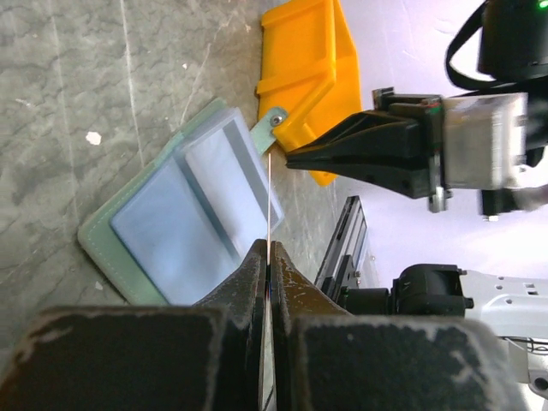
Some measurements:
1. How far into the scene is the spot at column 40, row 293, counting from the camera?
12.7 centimetres.
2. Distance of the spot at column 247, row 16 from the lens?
32.7 centimetres.
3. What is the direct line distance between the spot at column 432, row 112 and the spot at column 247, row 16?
21.6 centimetres.
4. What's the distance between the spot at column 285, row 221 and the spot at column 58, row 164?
22.9 centimetres.
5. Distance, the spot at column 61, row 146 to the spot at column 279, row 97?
20.5 centimetres.
